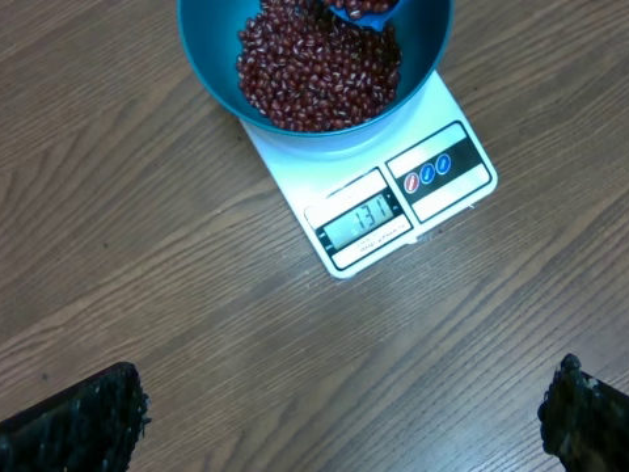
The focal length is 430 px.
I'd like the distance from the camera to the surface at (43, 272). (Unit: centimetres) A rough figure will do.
Relative to the camera, the surface at (43, 272) sits at a depth of 37cm.
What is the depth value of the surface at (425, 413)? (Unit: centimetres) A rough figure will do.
The camera is separated from the surface at (425, 413) by 33cm.
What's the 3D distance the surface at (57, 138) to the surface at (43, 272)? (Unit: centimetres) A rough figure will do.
Measured in 3D, the distance from the surface at (57, 138) to the surface at (43, 272) is 11cm.
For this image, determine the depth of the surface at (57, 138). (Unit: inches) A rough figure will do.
In camera coordinates, the surface at (57, 138) has a depth of 15in.
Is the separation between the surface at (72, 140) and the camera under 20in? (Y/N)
Y.
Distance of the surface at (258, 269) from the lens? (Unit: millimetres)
The surface at (258, 269) appears at a camera distance of 352mm.
